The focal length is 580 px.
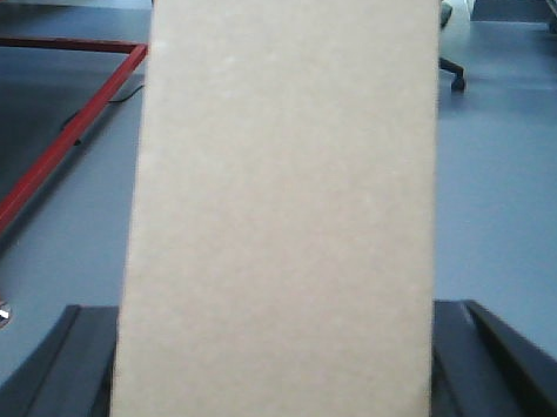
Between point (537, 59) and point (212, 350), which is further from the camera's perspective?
point (537, 59)

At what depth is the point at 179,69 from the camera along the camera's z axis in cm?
9.0

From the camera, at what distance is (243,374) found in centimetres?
8.5

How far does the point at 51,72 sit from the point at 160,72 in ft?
8.769

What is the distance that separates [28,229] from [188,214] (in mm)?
1789

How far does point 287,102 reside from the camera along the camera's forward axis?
0.293 ft

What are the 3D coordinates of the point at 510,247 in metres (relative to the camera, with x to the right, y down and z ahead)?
(0.629, 0.104, 1.616)

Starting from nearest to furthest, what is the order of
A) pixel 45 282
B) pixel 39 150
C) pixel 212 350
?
pixel 212 350 < pixel 45 282 < pixel 39 150

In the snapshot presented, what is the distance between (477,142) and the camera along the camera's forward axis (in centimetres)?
199.6

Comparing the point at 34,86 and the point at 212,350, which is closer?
the point at 212,350

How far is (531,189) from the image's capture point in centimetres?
180.0

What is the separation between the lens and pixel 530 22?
2698 mm

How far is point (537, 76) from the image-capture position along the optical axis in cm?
232.3

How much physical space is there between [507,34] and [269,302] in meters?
2.845

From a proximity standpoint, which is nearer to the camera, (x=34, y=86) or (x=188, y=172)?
(x=188, y=172)

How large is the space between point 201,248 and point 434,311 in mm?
41

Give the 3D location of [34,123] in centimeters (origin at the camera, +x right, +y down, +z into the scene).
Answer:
(-92.1, -32.0, 217.6)

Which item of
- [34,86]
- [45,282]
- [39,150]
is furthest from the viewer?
[34,86]

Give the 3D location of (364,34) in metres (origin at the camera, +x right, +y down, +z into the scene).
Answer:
(0.014, -0.028, 0.092)

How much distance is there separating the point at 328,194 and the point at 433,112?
2.1cm

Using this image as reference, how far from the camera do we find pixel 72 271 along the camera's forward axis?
1.576 metres

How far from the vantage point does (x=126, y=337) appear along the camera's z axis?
0.085 metres

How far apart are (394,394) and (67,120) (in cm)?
227.4
